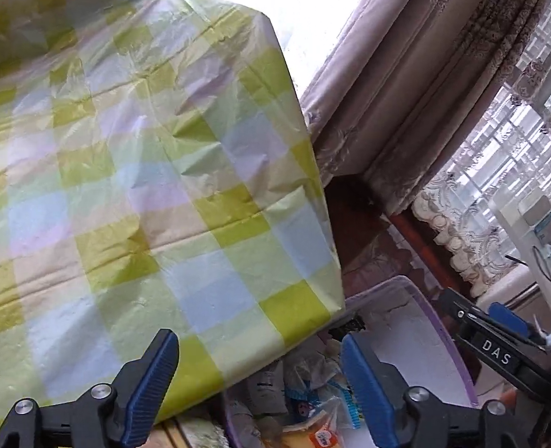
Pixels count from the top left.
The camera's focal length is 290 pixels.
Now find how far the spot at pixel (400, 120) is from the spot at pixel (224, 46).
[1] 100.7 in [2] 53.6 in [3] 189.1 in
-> [2] 53.6 in
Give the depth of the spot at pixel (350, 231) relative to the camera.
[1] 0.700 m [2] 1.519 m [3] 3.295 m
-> [2] 1.519 m
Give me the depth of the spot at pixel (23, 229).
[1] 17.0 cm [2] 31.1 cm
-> [1] 17.0 cm
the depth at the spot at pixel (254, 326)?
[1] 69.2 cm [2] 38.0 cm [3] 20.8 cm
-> [3] 20.8 cm
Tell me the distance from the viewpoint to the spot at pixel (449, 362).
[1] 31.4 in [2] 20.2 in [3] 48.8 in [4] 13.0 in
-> [4] 13.0 in
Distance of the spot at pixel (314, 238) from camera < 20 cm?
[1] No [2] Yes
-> [1] No
